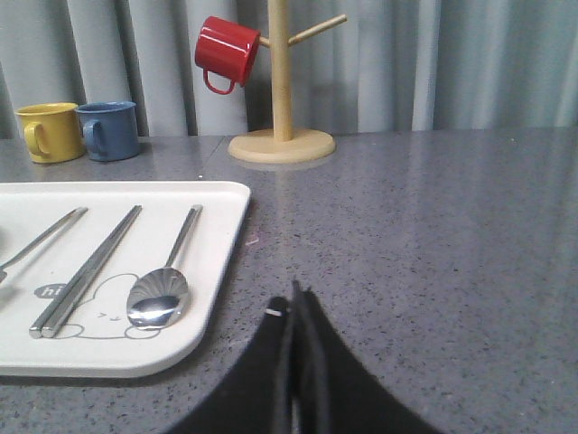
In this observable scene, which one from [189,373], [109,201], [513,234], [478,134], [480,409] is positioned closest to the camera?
[480,409]

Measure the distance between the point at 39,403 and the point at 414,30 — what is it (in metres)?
0.631

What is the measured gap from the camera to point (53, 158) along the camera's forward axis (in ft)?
1.920

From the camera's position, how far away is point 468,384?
0.719ft

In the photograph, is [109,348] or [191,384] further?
[109,348]

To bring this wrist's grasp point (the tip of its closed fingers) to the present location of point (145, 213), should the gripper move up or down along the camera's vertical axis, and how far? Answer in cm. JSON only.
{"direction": "up", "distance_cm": 2.5}

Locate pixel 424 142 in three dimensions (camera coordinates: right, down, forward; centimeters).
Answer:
(19.4, -9.0, 62.8)

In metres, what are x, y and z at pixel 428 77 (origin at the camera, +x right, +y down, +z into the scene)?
(0.209, -0.190, 0.657)

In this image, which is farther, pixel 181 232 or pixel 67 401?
pixel 181 232

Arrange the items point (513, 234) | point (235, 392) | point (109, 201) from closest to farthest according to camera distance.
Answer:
1. point (235, 392)
2. point (513, 234)
3. point (109, 201)

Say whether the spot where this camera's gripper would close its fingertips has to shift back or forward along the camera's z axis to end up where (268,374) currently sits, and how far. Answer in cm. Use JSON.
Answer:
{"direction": "back", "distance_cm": 4.0}

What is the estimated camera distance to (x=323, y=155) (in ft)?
1.919

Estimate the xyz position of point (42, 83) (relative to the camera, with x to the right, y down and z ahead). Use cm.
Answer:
(-37.6, -18.9, 69.3)

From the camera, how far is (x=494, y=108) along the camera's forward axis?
677 millimetres

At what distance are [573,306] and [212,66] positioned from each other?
47.6 cm

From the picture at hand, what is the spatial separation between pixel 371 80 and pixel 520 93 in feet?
0.755

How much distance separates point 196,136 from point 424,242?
17.75 inches

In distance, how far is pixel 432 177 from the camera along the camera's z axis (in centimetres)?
49.4

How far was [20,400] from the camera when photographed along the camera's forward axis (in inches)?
8.62

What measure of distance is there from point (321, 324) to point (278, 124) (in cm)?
53.8

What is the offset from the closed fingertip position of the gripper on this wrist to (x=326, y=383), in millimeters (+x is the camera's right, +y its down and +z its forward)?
(4, -3, -43)

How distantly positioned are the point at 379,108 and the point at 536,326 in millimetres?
477

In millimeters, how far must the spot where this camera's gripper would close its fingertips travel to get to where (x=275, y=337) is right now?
28

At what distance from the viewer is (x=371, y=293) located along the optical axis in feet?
0.957

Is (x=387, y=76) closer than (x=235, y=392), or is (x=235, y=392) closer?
(x=235, y=392)

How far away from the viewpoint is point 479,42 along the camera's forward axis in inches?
25.71

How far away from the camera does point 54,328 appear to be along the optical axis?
0.262 meters
